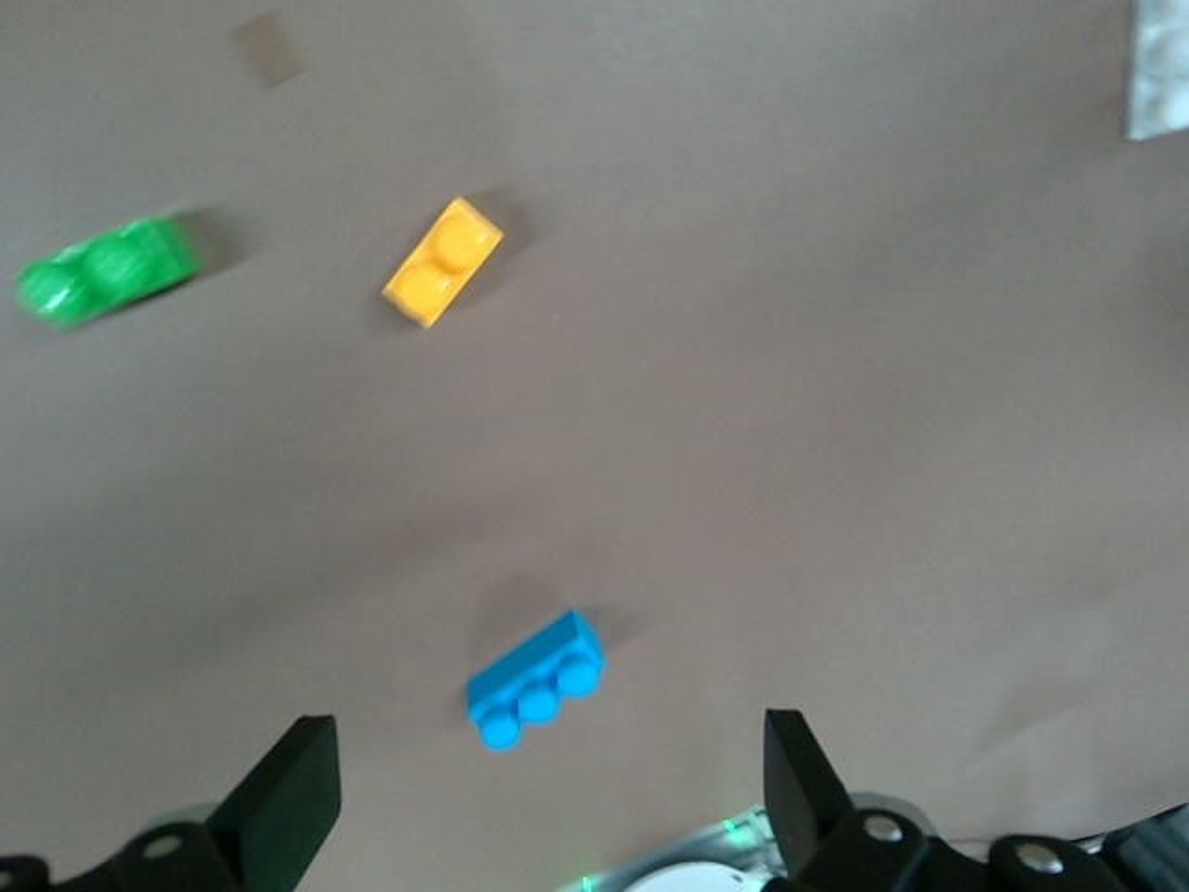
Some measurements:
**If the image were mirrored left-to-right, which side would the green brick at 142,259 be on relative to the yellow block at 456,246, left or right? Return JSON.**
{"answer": "right"}

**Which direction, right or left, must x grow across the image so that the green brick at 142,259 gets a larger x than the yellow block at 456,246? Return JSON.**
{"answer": "left"}

